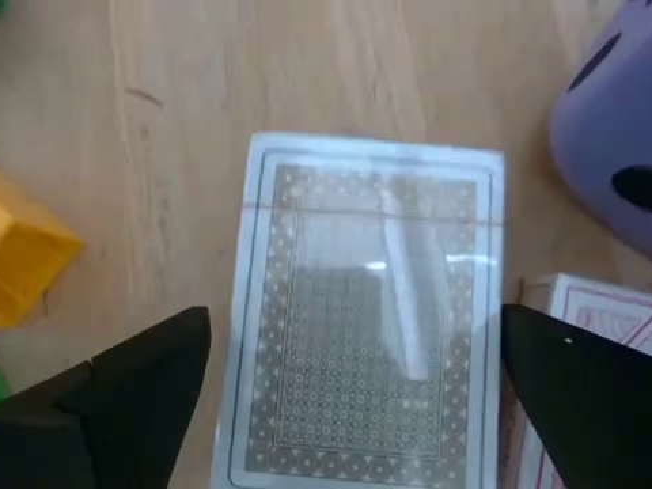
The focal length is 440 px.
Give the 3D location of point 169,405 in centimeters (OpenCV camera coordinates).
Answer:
(-3.0, 3.0, 8.1)

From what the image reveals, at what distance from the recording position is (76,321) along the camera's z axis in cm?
11.8

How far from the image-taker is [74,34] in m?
0.134

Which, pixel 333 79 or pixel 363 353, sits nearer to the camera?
pixel 363 353

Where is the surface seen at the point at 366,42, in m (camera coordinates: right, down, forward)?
(0.012, -0.062, 0.136)

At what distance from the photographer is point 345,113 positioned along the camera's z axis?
131 millimetres

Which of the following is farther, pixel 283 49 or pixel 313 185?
pixel 283 49

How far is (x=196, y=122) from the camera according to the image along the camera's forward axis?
0.426 feet

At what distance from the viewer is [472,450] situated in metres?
0.096

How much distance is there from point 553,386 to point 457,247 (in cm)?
3.6

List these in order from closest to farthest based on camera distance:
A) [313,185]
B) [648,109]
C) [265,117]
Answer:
1. [648,109]
2. [313,185]
3. [265,117]

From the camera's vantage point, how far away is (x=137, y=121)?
5.10 inches

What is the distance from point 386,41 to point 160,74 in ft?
0.230

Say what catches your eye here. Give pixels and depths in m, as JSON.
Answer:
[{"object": "grey-backed card", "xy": [366, 306], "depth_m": 0.102}]

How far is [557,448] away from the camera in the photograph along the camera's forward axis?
0.085 m

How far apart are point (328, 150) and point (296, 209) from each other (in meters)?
0.017

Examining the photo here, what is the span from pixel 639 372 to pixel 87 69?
15.6cm

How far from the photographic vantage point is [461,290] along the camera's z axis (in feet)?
0.339
